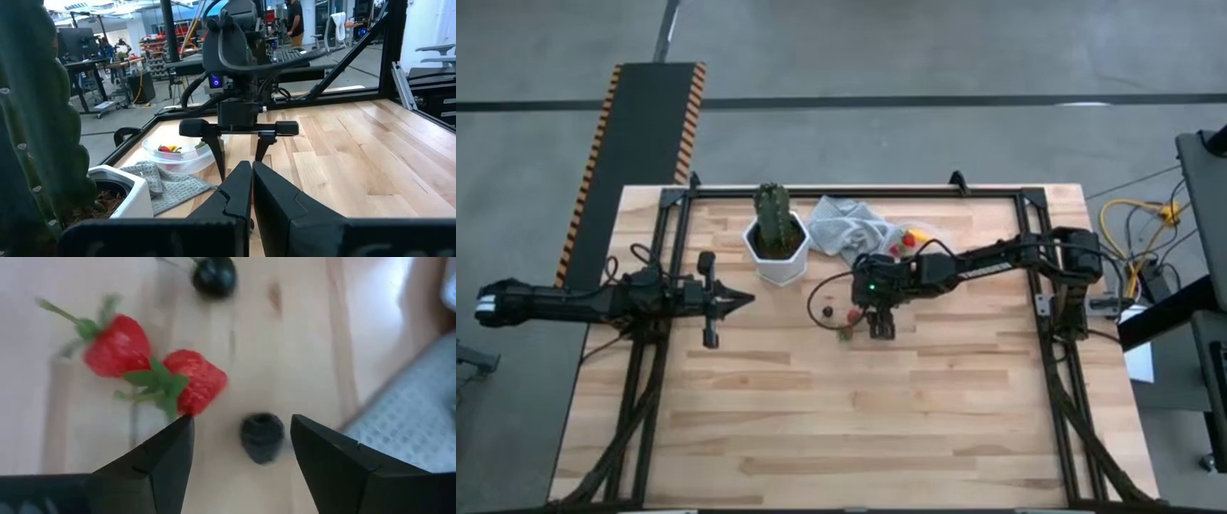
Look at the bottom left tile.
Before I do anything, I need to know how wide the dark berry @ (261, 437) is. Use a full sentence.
The true width of the dark berry @ (261, 437) is 23 millimeters.
